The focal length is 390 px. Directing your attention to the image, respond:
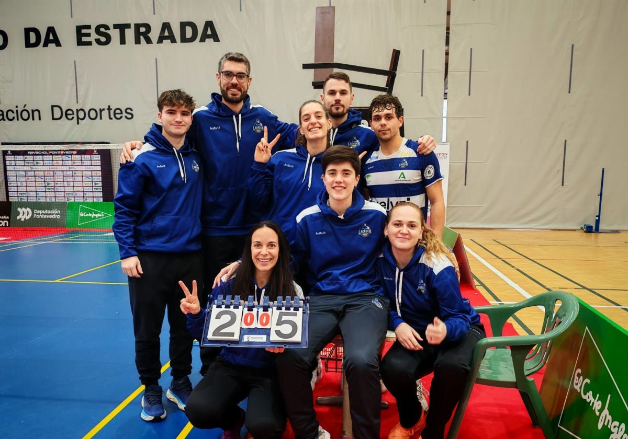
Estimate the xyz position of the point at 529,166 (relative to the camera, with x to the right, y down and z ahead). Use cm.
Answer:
(587, -143, 1069)

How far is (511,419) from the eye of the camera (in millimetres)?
2801

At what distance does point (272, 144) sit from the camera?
2.99 m

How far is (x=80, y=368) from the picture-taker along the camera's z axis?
3.57m

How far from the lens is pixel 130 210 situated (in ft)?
9.05

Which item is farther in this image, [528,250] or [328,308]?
[528,250]

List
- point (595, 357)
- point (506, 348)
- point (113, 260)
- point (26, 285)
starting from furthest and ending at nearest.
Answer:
point (113, 260) → point (26, 285) → point (506, 348) → point (595, 357)

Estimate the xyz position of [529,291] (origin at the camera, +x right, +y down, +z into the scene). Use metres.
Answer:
(3.03, 1.01, 5.54)

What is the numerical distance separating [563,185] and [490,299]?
7.27 metres

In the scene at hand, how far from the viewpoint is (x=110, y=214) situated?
10.8 metres

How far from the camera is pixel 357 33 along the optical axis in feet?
34.6

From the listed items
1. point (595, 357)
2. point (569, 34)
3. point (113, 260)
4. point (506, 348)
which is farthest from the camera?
point (569, 34)

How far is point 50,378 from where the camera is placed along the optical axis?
338 centimetres

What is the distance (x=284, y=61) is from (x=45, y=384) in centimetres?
959

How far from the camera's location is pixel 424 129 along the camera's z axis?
35.6 ft

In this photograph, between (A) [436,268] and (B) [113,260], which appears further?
(B) [113,260]

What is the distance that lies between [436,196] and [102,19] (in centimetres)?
1213

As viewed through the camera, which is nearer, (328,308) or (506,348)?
(328,308)

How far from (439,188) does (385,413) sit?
5.76 feet

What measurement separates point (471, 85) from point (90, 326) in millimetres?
10264

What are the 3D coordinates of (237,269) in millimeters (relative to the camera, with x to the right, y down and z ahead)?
(-489, 321, 2527)

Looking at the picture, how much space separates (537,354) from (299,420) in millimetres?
1665

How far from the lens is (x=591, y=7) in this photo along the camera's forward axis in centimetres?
1002
